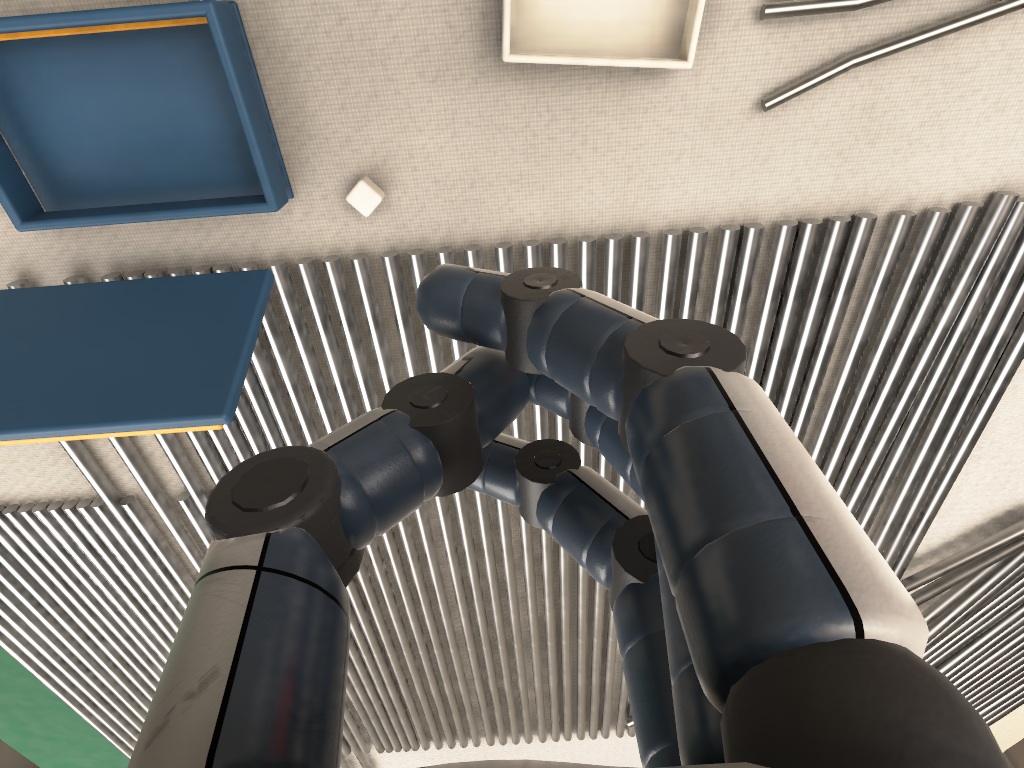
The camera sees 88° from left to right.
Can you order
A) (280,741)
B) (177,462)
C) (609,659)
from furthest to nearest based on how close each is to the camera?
(609,659) → (177,462) → (280,741)

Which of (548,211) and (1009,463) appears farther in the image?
(1009,463)

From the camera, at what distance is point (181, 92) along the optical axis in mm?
383

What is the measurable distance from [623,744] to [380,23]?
120.4 cm

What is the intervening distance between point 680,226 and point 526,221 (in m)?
0.132

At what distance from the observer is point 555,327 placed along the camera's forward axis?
92mm

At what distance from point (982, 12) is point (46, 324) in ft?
2.208

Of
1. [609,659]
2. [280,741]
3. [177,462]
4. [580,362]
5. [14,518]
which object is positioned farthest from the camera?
[609,659]

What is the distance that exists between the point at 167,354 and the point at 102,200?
19.0 cm

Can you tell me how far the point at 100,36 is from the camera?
1.190 ft

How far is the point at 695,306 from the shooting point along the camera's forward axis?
0.483 m

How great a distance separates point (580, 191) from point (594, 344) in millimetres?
384

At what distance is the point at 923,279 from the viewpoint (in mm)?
490

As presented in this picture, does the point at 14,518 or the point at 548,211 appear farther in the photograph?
the point at 14,518

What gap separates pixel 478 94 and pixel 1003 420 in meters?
0.657

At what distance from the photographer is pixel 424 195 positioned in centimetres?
43.3

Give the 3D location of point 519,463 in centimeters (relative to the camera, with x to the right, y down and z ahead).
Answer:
(0.2, 1.9, 12.8)

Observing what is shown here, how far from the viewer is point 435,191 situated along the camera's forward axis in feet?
1.417

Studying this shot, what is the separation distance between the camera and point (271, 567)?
0.248ft

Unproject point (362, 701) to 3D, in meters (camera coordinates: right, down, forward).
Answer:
(-0.246, 0.522, 0.874)

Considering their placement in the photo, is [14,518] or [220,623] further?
[14,518]

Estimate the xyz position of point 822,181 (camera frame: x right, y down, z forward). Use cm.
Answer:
(25.6, -16.7, 43.7)

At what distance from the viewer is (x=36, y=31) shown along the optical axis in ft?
1.117
